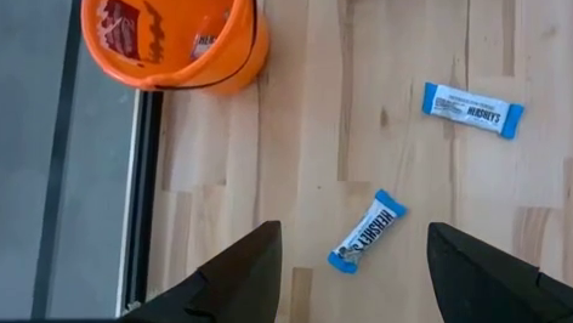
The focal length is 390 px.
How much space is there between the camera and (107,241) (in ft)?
5.076

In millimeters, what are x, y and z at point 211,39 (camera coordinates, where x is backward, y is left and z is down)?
(-476, 87, -144)

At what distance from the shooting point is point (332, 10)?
0.445 meters

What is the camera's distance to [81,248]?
1.588 m

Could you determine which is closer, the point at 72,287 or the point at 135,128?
the point at 135,128

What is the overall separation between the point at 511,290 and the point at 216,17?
472 mm

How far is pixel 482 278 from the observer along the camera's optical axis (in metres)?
0.073

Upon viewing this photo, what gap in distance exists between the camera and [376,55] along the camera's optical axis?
422 millimetres

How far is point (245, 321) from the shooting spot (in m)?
0.071

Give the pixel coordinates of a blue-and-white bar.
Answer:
[368, 230]

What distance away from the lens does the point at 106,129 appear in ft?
5.277

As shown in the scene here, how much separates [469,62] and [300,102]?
18.3 centimetres

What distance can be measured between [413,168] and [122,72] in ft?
0.957

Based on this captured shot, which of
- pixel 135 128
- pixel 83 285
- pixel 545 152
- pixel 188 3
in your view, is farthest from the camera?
pixel 83 285

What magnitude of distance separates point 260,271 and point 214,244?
0.398m

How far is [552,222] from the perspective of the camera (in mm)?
346

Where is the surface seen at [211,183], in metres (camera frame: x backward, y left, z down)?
(-0.472, 0.087, 0.027)

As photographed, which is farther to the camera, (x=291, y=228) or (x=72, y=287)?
(x=72, y=287)
